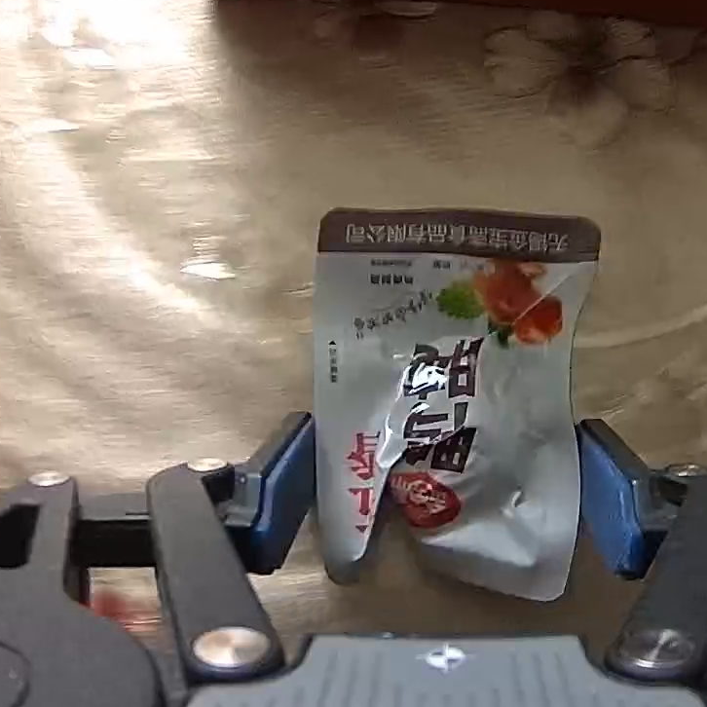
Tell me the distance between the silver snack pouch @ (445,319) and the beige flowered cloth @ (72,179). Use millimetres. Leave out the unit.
117
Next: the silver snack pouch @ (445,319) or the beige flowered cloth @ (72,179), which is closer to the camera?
silver snack pouch
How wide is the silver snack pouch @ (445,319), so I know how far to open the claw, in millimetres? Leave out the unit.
53
